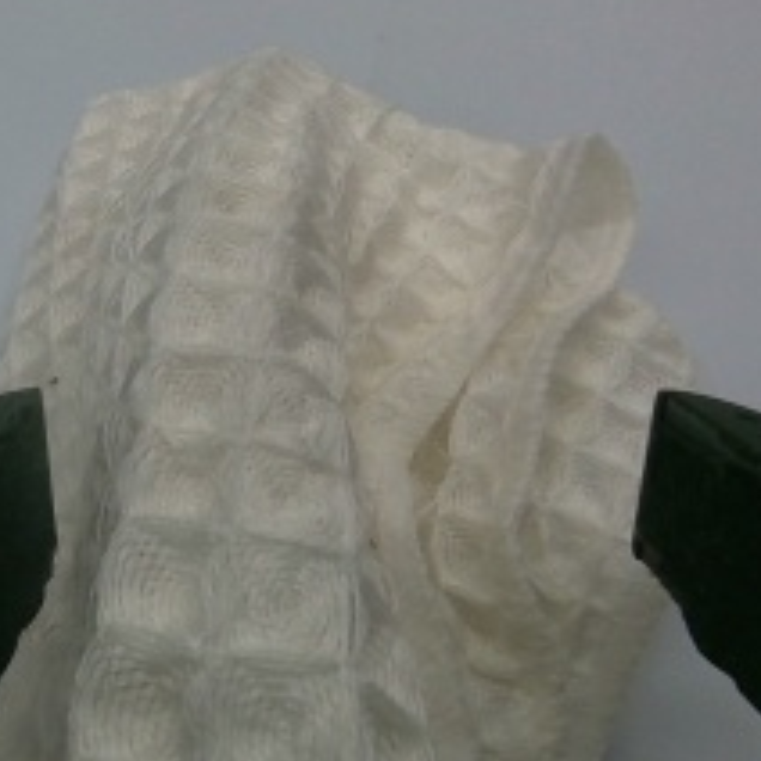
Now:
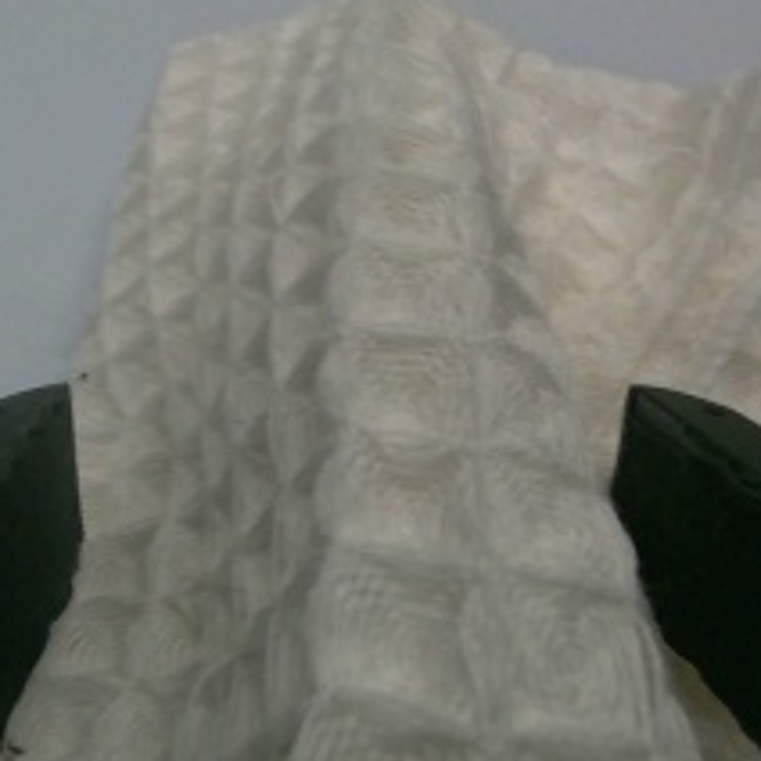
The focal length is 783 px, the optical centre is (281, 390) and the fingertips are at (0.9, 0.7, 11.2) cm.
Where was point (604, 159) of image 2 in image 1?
[456, 208]
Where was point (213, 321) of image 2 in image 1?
[90, 344]
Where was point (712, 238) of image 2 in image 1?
[531, 279]
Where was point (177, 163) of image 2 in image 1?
[81, 205]
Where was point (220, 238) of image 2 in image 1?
[100, 273]
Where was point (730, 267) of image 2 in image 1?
[556, 303]
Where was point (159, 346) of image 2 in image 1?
[54, 366]
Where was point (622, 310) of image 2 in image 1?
[456, 339]
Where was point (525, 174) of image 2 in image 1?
[381, 219]
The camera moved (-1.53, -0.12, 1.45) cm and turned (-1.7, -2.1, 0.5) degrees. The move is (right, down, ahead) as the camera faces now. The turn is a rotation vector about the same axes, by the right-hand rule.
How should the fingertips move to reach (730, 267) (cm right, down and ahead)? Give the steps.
Match in image 1: (556, 303)
Lens distortion: small
Without the rotation = (556, 303) rotated by (1.7, 2.1, -0.5) degrees = (589, 275)
Parallax in x = 589 - 730 = -141 px
Pixels from centre = 589 - 281 = 308 px
Depth = (focal length · move right - pixels from centre · move ahead) / parallax = (783 · (-1.53) - 308 · 1.45) / (-141) = (-1197.99 - 446.6) / (-141) = -1644.59 / (-141) = 11.7 cm
Right of the camera = (x - centre x) · depth / focal length = (730 - 281) · 11.7 / 783 = 6.7 cm
Down from the camera = (y - centre y) · depth / focal length = (267 - 390) · 11.7 / 783 = -1.8 cm
Offset = (right, down, depth) - fingertips = (6.7, -1.8, 11.7) - (0.9, 0.7, 11.2) = (5.8, -2.5, 0.5) cm
Between the fingers? no
